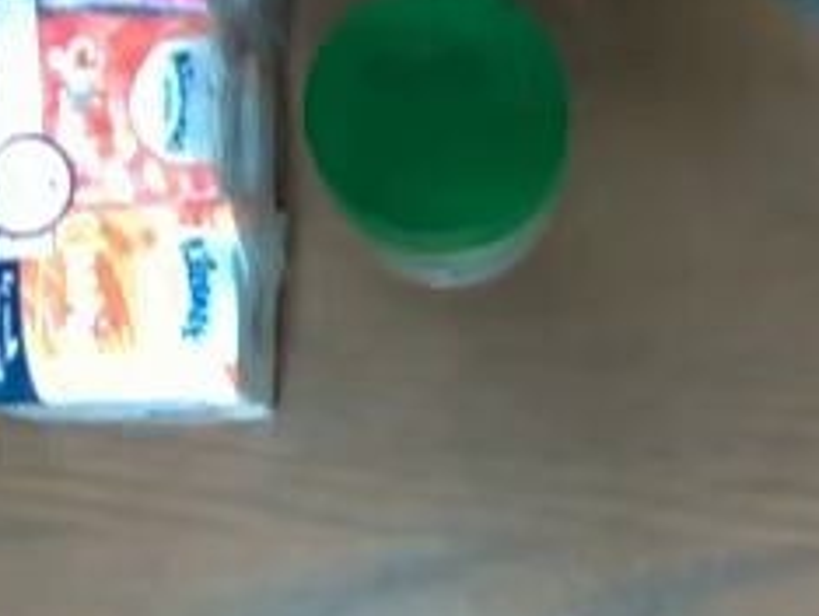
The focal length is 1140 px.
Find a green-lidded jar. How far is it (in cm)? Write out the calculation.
Position in the image: (439, 124)
Endpoints: (306, 131), (568, 131)
Span in pixels = 568 - 306 = 262 px
Physical span ≈ 6.4 cm
Depth = focal length · physical span / span in pixels = 1140 · 6.4 / 262 = 27.8 cm
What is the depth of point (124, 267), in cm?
29.6
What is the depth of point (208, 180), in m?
0.302
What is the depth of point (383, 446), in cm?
34.7
